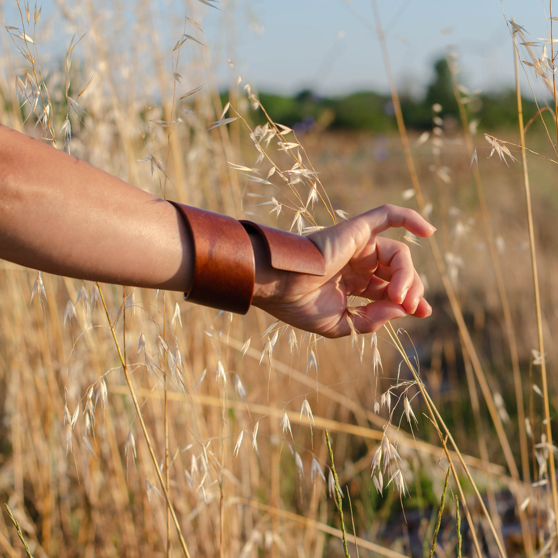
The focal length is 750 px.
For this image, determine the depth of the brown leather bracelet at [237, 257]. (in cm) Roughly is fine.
55 cm.
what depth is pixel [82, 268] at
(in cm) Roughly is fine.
53 cm.
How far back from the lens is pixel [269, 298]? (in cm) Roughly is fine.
59 cm.
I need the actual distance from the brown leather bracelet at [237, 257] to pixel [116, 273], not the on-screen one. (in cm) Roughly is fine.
9 cm.
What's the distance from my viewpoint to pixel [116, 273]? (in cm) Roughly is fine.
54 cm.
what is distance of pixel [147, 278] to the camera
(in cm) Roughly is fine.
55 cm.
